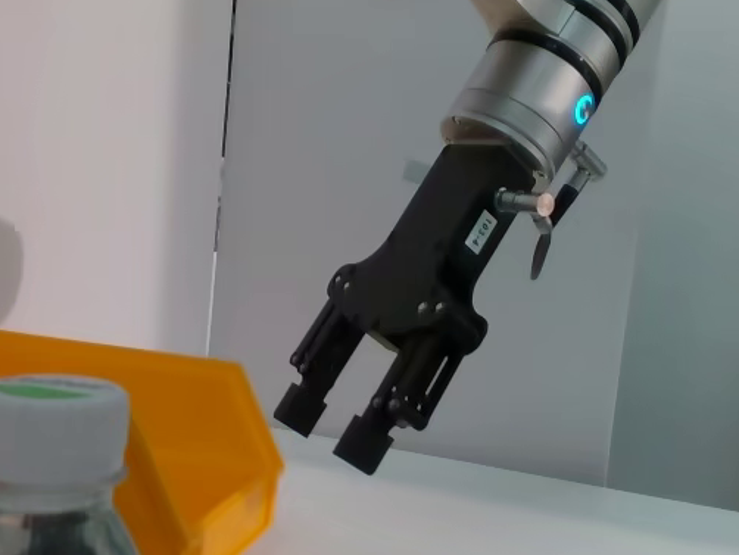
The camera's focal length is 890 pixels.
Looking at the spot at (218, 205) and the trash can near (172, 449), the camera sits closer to the trash can near (172, 449).
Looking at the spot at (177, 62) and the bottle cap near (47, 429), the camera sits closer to the bottle cap near (47, 429).
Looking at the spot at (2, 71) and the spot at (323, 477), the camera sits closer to the spot at (2, 71).
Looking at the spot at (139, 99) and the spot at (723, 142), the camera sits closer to the spot at (139, 99).
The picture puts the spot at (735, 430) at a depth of 97 inches.
